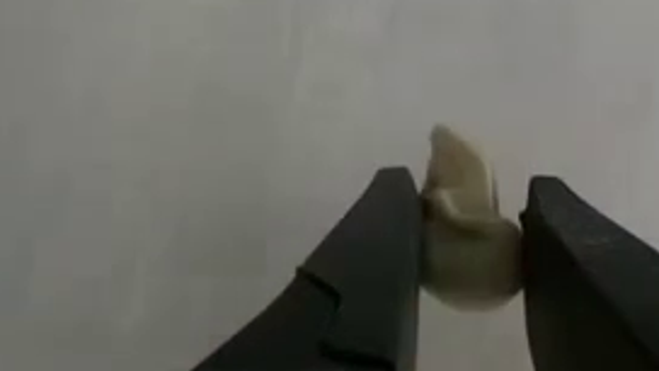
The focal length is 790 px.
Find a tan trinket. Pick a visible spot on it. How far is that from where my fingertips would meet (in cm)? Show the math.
Where the fingertips would meet: at (492, 225), depth ≈ 10.9 cm
Tan trinket: at (461, 231), depth ≈ 10.1 cm
Ahead = object depth - fingertip depth = 10.1 - 10.9 = -0.8 cm
Right of the fingertips ≈ -0.5 cm
Down from the fingertips ≈ 0.0 cm
Distance = √(ahead² + right² + down²) = √((-0.8)² + (-0.5)² + 0.0²) = 0.9 cm
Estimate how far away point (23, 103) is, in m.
0.126
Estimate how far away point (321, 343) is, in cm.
6.3
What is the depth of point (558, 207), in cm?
9.5
